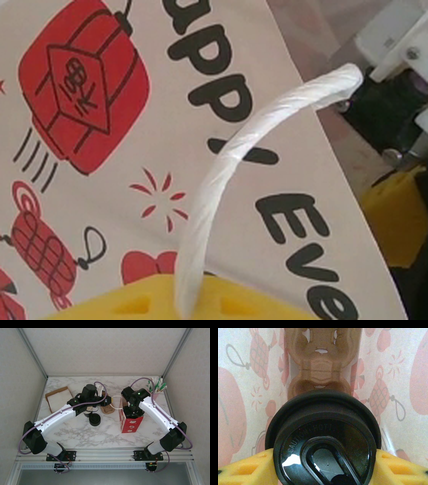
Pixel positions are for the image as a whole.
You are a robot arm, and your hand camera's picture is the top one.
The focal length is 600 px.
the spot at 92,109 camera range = 18.6 cm
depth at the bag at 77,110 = 19.0 cm
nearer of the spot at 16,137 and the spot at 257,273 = The spot at 257,273
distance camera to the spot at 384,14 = 17.3 cm
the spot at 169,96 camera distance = 16.6 cm
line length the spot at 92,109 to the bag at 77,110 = 0.7 cm
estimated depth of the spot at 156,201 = 18.6 cm
